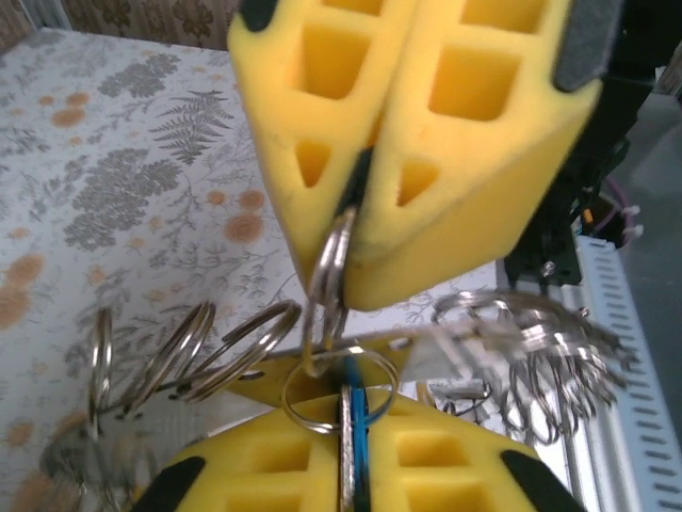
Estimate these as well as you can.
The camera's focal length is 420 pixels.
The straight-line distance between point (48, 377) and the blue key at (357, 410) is 34.8 cm.
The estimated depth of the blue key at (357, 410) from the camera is 7.3 cm.
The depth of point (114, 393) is 31.8 cm.
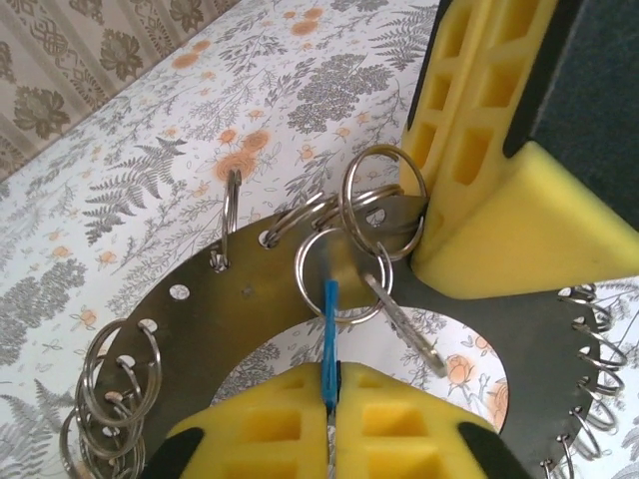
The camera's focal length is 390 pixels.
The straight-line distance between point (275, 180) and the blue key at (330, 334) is 32.5 cm.
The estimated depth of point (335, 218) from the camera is 7.8 cm.
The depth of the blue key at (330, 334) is 8.0 cm.
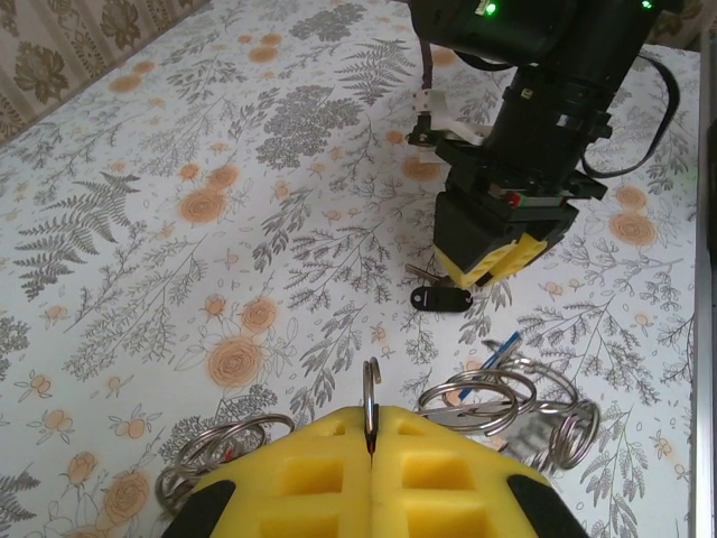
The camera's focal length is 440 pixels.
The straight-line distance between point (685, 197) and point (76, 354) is 54.9 cm.
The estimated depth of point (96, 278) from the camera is 37.6 cm.
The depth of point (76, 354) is 33.4 cm.
